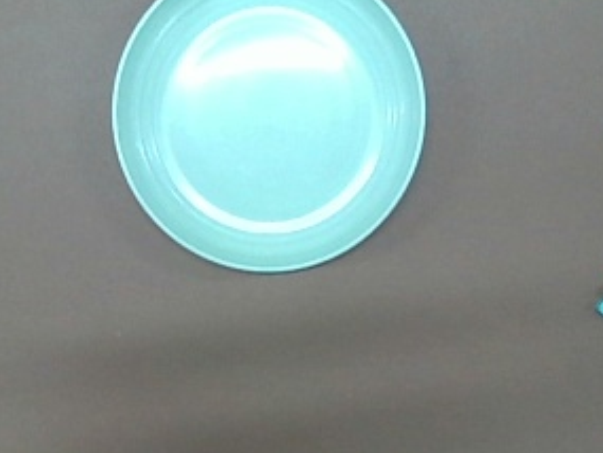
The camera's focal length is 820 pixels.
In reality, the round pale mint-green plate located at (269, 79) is 19.7 centimetres wide.
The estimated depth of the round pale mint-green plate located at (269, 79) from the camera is 53.0 centimetres.
